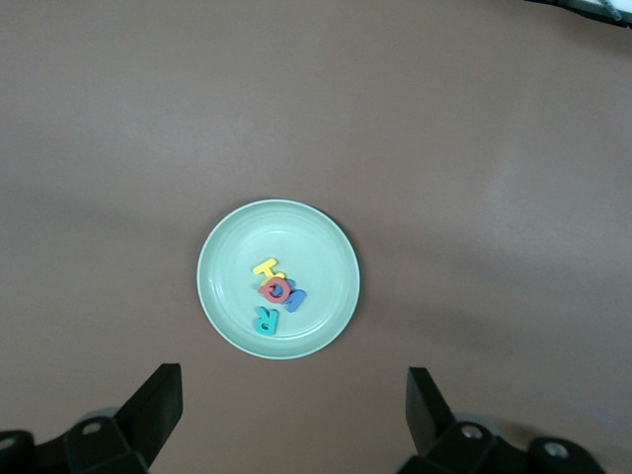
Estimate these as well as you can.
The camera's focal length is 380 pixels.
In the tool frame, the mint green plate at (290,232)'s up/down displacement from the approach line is 4.5 cm up.
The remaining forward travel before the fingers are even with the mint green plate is 32.2 cm.
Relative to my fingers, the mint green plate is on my left.
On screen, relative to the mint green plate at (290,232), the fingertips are lower.
